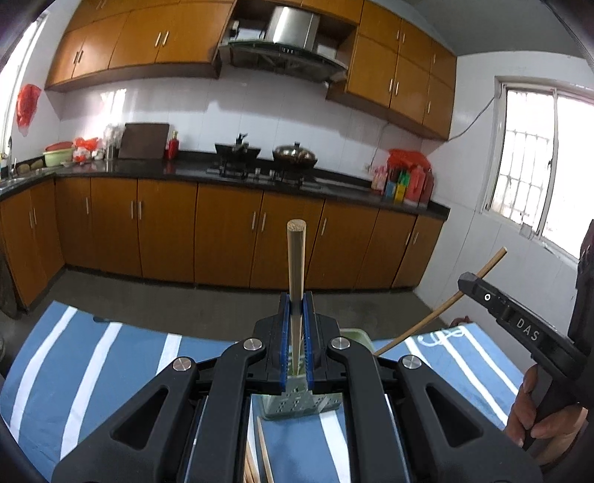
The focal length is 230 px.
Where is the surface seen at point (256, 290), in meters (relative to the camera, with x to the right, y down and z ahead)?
(-0.280, 0.350, 1.587)

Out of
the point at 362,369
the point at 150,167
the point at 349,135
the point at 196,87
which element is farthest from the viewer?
the point at 349,135

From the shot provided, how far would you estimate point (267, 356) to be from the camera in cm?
7.4

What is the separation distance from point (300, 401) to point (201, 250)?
1227 millimetres

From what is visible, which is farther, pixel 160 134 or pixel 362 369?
pixel 160 134

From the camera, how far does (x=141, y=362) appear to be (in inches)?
10.94

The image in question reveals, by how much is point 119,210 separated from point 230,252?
766 millimetres

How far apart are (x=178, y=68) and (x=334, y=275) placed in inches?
73.39

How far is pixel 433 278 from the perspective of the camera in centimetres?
177.3

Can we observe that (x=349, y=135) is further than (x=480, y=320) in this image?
Yes

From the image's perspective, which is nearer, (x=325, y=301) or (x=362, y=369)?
(x=362, y=369)

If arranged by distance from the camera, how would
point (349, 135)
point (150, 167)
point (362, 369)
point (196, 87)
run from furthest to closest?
1. point (349, 135)
2. point (196, 87)
3. point (150, 167)
4. point (362, 369)

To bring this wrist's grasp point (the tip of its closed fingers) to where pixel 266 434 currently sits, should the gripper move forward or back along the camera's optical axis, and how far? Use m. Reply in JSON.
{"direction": "forward", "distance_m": 0.105}

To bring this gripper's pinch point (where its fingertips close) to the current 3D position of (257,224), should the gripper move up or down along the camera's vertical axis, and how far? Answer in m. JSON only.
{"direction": "up", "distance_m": 0.135}

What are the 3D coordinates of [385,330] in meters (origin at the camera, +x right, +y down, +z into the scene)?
(0.619, 0.618, 1.414)

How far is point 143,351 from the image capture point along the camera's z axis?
298 millimetres

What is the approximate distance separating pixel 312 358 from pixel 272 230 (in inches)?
51.85

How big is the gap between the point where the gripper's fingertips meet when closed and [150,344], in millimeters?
353

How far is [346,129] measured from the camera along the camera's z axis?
69.37 inches

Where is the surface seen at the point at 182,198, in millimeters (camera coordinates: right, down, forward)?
(-637, -237, 1159)

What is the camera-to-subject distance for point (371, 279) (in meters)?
1.749

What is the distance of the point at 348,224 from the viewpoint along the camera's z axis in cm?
148.3

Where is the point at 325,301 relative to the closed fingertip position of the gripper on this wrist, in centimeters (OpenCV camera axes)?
(21.4, 40.2, 150.1)

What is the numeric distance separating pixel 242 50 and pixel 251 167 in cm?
81.7

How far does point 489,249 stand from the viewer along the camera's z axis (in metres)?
1.254

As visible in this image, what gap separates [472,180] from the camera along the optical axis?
4.623ft

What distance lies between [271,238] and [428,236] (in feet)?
4.303
